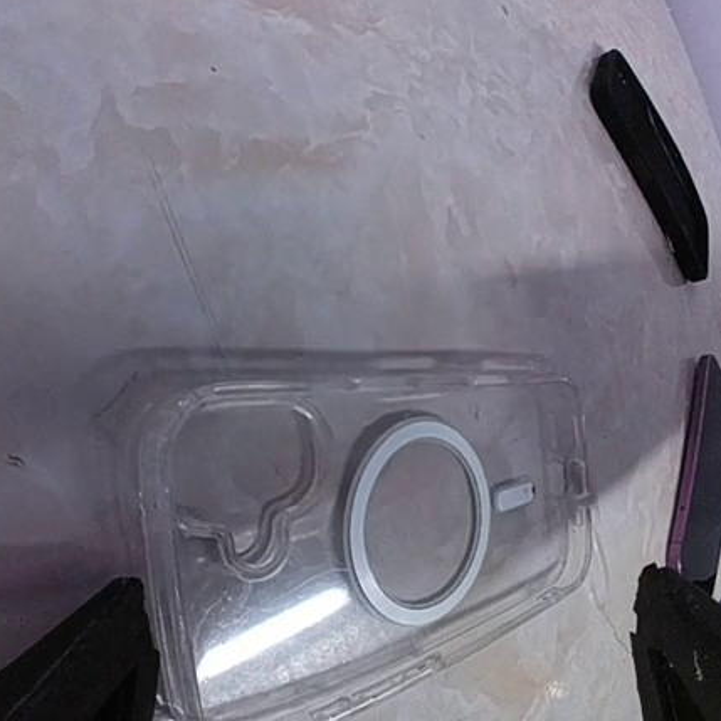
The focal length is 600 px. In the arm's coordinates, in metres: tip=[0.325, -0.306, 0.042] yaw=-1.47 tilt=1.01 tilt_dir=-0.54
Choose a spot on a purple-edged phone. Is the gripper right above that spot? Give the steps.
Purple-edged phone: pixel (703, 498)
Where the gripper would land: (279, 588)
Offset right in the picture ≈ 0.269 m
Offset up in the picture ≈ 0.004 m
Picture right, in the arm's axes = (cos(yaw), sin(yaw)) = (cos(-1.47), sin(-1.47)) = (0.101, -0.995)
Picture up, in the arm's axes = (-sin(yaw), cos(yaw)) = (0.995, 0.101)
Move = offset right · picture right + offset up · picture up = 0.269 · (0.101, -0.995) + 0.004 · (0.995, 0.101) = (0.031, -0.267) m
Goal = tip + move = (0.325, -0.306) + (0.031, -0.267) = (0.356, -0.573) m
Distance to move = √(0.031² + (-0.267)²) = 0.269 m
Lined up (within 0.02 m)? 0.269 ≥ 0.02, so no
